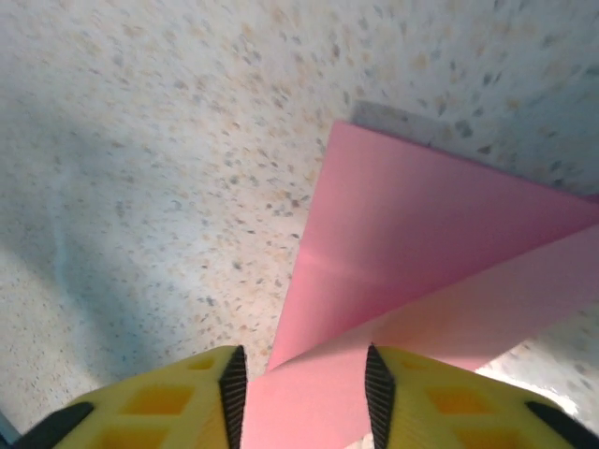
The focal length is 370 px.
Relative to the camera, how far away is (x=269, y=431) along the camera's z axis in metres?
0.156

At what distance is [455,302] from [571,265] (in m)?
0.029

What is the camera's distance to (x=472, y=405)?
0.069m

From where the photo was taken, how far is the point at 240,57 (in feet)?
0.427

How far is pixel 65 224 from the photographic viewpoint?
227mm

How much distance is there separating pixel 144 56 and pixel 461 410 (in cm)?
17.1

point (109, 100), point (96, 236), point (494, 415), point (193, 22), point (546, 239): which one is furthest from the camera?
point (96, 236)

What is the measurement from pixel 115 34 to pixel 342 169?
12.9 cm

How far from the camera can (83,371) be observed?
25.6 centimetres

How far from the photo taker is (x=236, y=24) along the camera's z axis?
0.128 meters

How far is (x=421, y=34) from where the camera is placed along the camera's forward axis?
3.81 inches

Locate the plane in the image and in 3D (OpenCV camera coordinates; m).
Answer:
(440, 253), at (0.039, 0.007, 0.101)

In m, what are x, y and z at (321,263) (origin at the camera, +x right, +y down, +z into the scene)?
(0.007, 0.012, 0.125)

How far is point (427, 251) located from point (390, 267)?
1.2 centimetres

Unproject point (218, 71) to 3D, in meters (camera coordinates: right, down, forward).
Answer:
(-0.031, -0.059, 0.137)

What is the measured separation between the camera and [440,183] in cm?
9.8

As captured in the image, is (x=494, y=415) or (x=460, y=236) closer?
(x=494, y=415)

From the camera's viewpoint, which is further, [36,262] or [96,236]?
[36,262]
